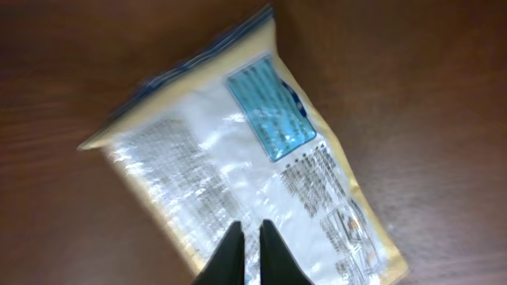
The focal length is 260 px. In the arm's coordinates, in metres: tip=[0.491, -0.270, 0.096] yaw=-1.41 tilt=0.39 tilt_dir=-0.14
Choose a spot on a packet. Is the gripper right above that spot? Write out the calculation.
Packet: at (237, 158)
Spot straight below the gripper: (239, 183)
Gap right in the picture ≈ -0.001 m
Gap up in the picture ≈ 0.016 m
Picture right, in the arm's axes = (cos(yaw), sin(yaw)) = (cos(-1.41), sin(-1.41)) = (0.160, -0.987)
Picture up, in the arm's axes = (-sin(yaw), cos(yaw)) = (0.987, 0.160)
Move = gap right × picture right + gap up × picture up = -0.001 × (0.160, -0.987) + 0.016 × (0.987, 0.160) = (0.016, 0.004) m
Goal = tip + move = (0.491, -0.270) + (0.016, 0.004) = (0.507, -0.266) m
Distance to move = √(0.016² + 0.004²) = 0.016 m
Lined up (within 0.02 m)? 0.016 < 0.02, so yes
